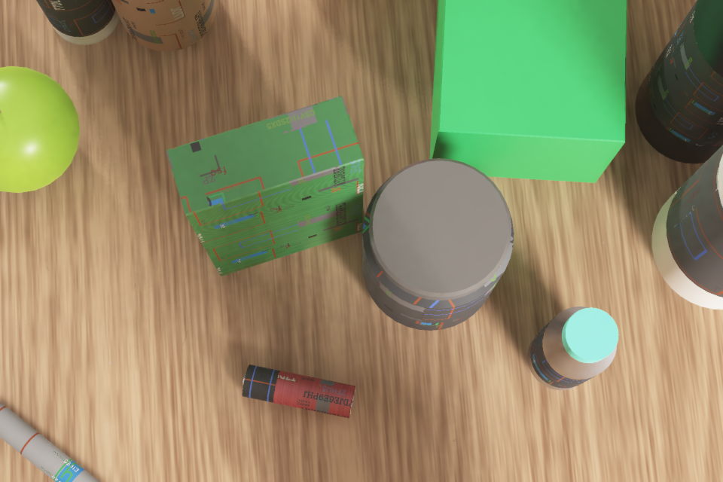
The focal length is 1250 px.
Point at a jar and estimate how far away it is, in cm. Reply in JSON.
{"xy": [435, 243], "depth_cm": 71.1}
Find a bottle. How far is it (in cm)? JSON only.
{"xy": [573, 348], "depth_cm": 70.3}
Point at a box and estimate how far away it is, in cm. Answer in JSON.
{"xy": [273, 185], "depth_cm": 65.7}
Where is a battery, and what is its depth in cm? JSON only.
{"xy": [298, 391], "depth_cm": 78.9}
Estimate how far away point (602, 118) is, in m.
0.749
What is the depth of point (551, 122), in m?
0.748
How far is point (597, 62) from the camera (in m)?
0.756
